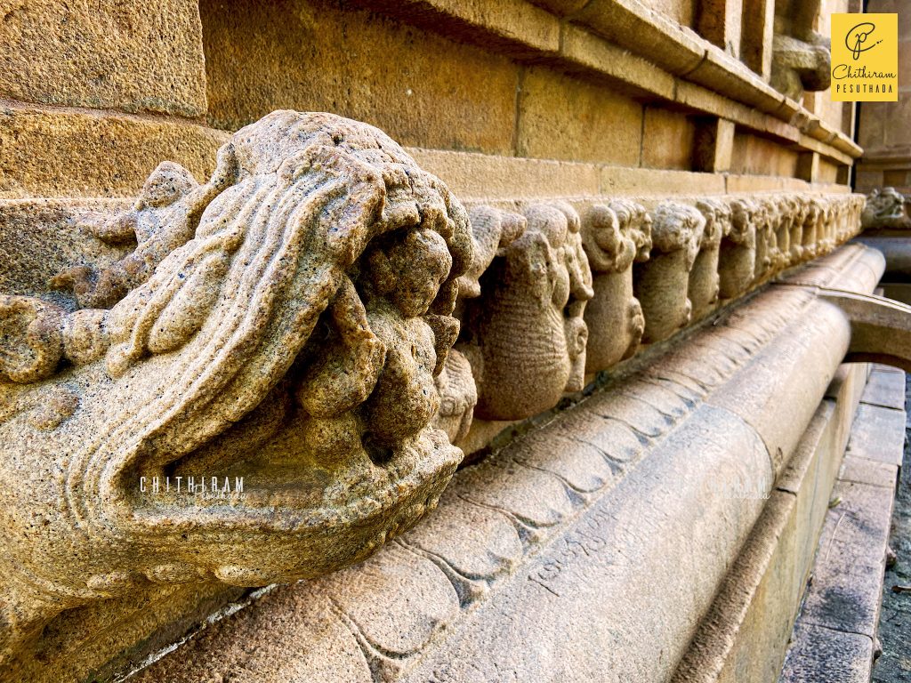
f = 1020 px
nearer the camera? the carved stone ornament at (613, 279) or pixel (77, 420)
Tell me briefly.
Pixel (77, 420), I think.
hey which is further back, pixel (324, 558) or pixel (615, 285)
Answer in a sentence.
Pixel (615, 285) is the more distant one.
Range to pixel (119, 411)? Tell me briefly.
103.7 cm, roughly.
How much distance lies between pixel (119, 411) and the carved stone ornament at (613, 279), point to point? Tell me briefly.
Roughly 101.4 cm.
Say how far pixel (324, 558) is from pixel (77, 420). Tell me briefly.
approx 29.2 cm
